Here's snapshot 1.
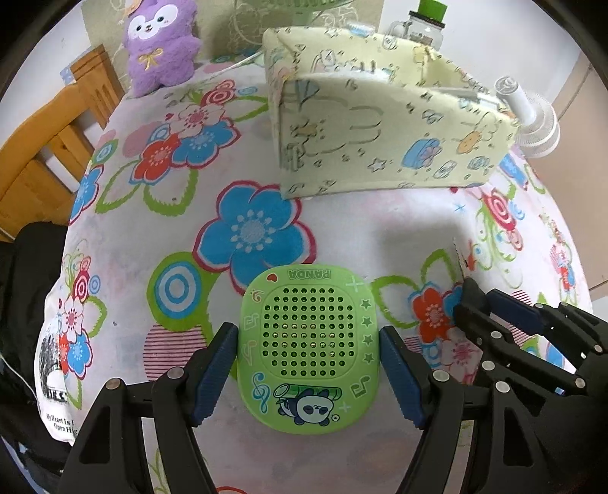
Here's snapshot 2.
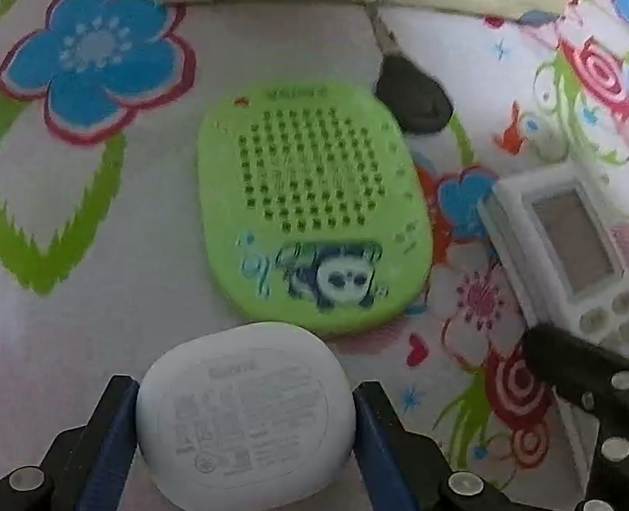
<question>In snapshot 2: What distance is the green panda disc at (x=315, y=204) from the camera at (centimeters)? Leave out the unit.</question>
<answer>15.1</answer>
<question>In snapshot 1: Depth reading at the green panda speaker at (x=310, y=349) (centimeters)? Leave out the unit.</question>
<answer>11.0</answer>
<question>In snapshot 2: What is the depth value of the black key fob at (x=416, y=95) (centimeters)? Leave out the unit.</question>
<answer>18.3</answer>
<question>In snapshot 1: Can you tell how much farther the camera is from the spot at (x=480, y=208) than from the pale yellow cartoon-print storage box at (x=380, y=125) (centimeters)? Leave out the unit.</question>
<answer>7.5</answer>
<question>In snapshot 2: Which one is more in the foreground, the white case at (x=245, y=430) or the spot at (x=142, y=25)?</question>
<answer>white case at (x=245, y=430)</answer>
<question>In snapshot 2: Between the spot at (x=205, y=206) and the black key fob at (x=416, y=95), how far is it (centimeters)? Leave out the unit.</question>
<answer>9.8</answer>
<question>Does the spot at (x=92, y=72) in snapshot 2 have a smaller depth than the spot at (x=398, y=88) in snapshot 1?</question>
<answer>no</answer>
